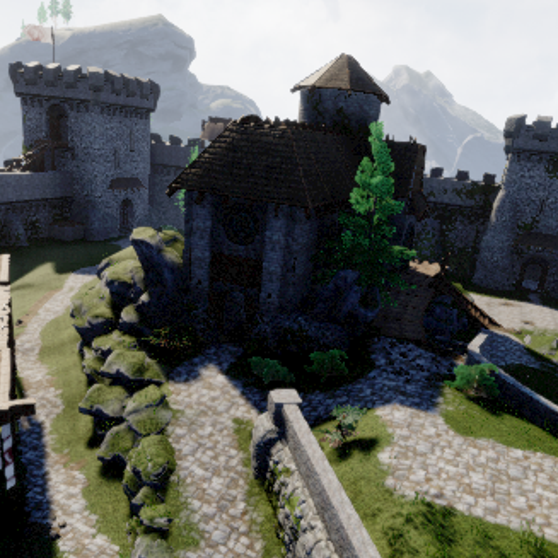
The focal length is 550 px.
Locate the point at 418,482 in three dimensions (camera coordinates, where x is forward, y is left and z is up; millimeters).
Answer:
(14911, -3989, -5791)

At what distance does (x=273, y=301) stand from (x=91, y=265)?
29.0m

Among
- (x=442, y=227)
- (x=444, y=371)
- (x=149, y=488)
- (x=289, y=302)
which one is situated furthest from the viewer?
(x=442, y=227)

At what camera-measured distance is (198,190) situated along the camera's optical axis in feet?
86.3

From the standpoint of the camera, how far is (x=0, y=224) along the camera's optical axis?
5453 cm

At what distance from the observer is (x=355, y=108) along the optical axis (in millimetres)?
35918

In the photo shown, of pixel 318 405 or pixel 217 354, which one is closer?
pixel 318 405

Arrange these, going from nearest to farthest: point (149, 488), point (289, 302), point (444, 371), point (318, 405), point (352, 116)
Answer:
point (149, 488) < point (318, 405) < point (444, 371) < point (289, 302) < point (352, 116)

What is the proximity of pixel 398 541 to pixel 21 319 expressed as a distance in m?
30.1

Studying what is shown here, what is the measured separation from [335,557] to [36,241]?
173 feet

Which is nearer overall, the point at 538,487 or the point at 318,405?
the point at 538,487

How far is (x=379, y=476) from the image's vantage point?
607 inches

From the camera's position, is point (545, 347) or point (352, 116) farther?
point (352, 116)

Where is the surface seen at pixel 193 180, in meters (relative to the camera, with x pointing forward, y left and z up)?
(26.64, 4.00, 4.59)

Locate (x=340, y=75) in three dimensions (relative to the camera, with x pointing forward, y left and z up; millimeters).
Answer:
(36065, -3964, 12755)

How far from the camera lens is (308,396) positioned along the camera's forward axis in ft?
72.9

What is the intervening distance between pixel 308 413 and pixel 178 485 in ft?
18.3

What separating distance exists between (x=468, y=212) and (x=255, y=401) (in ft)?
149

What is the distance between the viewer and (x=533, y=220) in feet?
183

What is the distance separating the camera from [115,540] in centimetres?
1751

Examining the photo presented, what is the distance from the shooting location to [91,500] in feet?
63.4

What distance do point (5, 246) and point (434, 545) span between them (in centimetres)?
5270

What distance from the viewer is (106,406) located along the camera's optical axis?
2283cm
